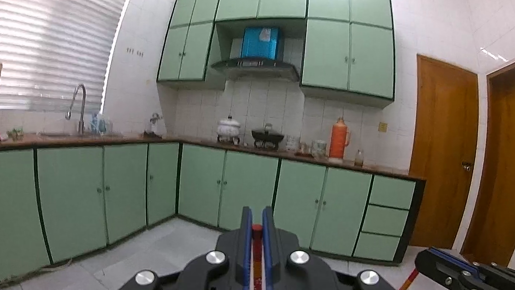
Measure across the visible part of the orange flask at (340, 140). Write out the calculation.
Real span ≈ 31.2 cm
Edge pixels: (338, 158), (343, 118)
Apparent span = sqrt((343 - 338)^2 + (158 - 118)^2) = 40 px
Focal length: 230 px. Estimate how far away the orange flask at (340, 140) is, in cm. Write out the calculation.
Depth = focal length * real span / apparent span = 230 * 31.2 / 40 = 179.4 cm
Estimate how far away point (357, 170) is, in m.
1.567
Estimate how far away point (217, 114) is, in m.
2.504
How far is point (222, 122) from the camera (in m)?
2.123
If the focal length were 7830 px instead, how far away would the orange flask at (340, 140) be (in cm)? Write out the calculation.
Depth = focal length * real span / apparent span = 7830 * 31.2 / 40 = 6107.4 cm
